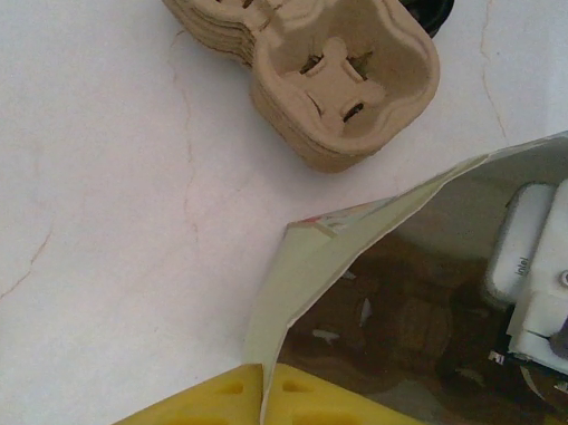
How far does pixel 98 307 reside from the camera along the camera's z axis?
0.31 metres

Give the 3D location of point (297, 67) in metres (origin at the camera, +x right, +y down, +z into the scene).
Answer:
(0.009, -0.102, 0.313)

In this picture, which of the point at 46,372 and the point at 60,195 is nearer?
the point at 46,372

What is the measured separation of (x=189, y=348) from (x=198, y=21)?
226mm

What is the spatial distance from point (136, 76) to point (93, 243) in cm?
13.7

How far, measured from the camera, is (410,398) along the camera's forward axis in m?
0.29

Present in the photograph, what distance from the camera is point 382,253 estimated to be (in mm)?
323

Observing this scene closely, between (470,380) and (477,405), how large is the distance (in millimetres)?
15

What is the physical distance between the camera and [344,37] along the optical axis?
31.7cm

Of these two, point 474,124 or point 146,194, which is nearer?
point 146,194

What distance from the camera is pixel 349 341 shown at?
319mm

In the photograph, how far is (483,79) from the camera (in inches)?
15.19

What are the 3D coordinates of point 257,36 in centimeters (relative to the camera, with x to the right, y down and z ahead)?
(-1.7, -11.0, 27.6)

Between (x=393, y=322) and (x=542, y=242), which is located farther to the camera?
(x=393, y=322)

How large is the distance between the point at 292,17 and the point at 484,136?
0.20m

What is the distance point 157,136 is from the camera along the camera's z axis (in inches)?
13.36

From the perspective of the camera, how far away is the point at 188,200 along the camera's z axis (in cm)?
33.4
